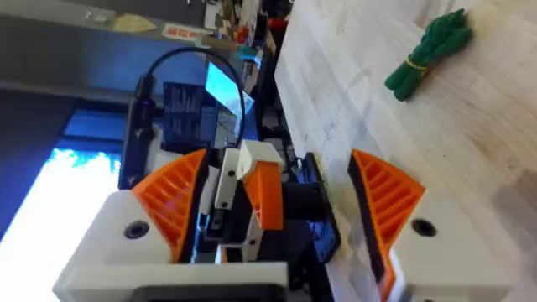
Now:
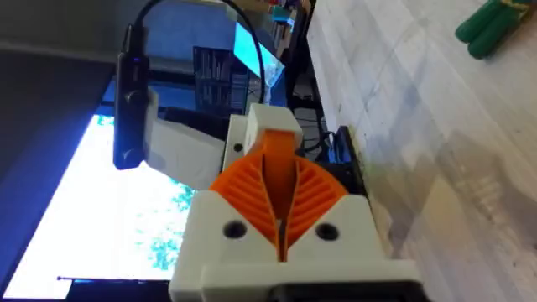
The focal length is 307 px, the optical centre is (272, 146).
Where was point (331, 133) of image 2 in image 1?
[299, 159]
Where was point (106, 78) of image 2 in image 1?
[69, 112]
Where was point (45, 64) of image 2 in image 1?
[2, 97]
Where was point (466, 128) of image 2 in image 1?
[398, 151]
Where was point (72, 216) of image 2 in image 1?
[26, 259]
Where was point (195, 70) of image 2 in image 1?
[165, 104]
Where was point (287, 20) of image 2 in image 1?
[254, 58]
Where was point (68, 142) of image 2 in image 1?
[25, 178]
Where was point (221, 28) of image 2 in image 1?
[191, 65]
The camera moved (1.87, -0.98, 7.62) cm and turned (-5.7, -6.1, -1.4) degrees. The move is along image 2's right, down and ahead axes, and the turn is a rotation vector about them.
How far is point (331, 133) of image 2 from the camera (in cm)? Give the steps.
In image 1: (299, 159)
Lens distortion: small
With the camera's turn undone = (299, 159) rotated by (5.7, 6.1, 1.4) degrees = (332, 129)
Parallax in y = 129 - 133 = -4 px, too small to triangulate
Depth ≈ 55.0 cm
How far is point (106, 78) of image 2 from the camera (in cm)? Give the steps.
In image 1: (69, 112)
Lens distortion: small
With the camera's turn undone = (69, 112) rotated by (5.7, 6.1, 1.4) degrees = (111, 79)
Parallax in x = 111 - 106 = 5 px, too small to triangulate
Depth ≈ 343.4 cm
